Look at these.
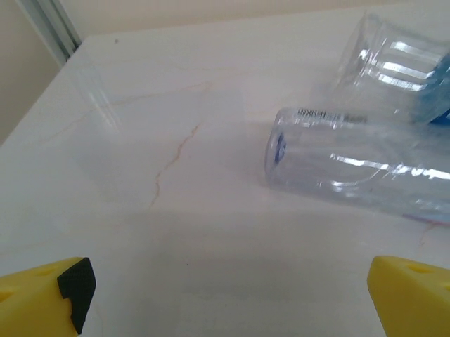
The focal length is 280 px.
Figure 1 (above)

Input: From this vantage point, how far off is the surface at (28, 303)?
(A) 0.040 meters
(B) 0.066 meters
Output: B
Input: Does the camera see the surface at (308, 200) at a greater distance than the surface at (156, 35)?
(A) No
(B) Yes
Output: A
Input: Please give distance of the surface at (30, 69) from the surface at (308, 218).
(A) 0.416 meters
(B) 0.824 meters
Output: A
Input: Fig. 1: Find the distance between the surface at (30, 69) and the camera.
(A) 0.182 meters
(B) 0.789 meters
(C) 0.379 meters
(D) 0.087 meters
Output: C
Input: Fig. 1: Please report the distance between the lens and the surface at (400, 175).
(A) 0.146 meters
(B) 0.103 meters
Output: A
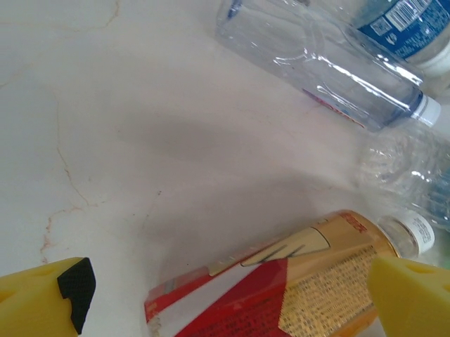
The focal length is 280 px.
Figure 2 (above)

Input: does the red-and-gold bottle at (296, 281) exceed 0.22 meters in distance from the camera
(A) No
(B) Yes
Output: A
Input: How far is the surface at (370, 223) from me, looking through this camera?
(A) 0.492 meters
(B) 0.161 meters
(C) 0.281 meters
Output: B
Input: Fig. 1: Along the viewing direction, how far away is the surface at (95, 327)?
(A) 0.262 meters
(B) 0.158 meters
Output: B
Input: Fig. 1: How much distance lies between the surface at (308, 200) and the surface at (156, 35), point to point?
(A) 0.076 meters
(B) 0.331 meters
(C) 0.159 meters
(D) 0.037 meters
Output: B
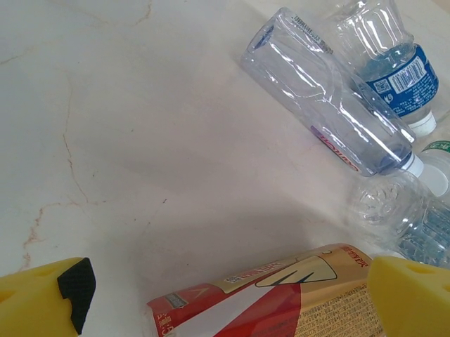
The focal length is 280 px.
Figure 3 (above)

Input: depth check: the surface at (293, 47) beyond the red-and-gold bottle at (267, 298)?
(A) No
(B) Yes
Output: B
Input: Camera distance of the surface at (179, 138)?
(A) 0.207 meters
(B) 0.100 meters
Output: A
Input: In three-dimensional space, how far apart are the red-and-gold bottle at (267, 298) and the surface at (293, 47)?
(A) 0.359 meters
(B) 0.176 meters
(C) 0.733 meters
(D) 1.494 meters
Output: B
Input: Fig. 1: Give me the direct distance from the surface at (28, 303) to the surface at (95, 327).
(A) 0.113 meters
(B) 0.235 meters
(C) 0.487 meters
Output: A
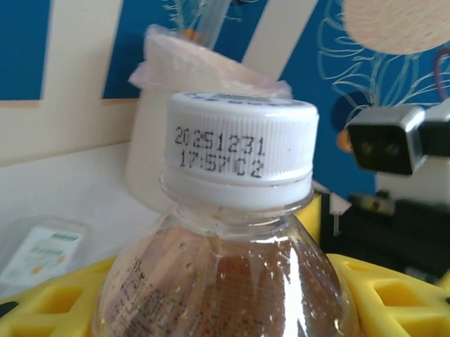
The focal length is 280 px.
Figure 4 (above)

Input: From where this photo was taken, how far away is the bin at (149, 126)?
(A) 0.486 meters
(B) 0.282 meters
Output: A
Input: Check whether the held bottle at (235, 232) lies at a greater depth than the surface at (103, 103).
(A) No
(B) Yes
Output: A
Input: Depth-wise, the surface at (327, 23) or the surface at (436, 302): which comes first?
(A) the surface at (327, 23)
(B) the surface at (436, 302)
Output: B
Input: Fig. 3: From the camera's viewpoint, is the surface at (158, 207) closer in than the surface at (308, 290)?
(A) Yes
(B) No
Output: B
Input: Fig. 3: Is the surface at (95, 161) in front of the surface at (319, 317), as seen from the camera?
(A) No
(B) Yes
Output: A
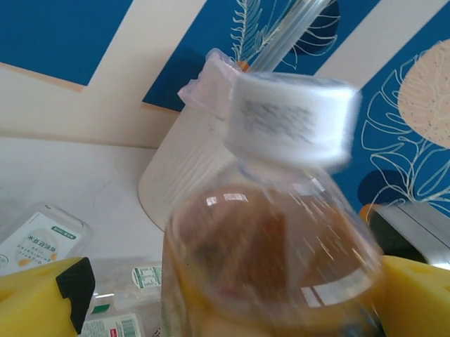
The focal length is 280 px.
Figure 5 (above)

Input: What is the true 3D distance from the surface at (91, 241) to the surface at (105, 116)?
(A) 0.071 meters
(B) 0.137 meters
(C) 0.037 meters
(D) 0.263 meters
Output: D
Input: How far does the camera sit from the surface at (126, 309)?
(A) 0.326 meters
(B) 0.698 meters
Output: A
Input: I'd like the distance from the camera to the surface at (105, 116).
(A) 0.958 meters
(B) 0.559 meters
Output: B
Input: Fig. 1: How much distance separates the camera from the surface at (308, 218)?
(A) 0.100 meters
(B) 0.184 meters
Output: B
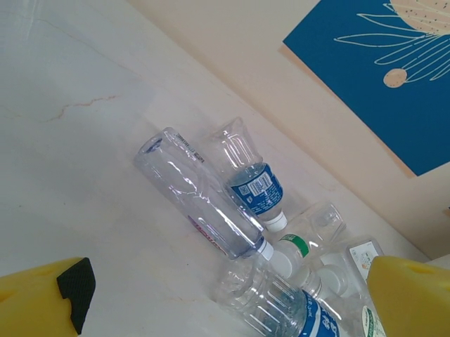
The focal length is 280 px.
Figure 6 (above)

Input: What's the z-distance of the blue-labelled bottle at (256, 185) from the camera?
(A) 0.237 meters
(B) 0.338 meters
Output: B
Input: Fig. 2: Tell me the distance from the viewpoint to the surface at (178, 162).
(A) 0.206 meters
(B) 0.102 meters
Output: A
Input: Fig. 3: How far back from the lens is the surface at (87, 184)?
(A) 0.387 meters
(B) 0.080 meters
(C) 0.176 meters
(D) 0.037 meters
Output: C
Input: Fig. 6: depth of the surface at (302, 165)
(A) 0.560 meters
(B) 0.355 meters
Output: A
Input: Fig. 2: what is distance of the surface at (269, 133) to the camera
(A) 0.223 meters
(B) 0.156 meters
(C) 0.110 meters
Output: A
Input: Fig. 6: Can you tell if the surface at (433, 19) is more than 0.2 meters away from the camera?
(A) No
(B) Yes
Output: B
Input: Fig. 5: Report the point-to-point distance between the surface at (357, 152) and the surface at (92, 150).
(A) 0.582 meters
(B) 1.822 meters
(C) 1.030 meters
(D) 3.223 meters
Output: A
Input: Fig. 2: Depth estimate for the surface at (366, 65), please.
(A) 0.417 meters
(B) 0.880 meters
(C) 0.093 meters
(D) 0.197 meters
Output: D
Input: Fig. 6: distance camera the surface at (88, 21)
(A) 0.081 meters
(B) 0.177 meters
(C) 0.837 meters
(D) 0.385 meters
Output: D
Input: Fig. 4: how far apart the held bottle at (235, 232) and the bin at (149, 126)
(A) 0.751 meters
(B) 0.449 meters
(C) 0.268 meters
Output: B
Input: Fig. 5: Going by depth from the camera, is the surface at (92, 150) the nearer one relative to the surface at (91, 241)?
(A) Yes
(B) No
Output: B
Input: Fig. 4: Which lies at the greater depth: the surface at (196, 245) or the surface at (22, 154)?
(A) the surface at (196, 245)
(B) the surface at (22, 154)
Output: B
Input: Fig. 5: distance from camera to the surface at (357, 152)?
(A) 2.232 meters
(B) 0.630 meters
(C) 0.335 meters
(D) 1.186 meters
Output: B
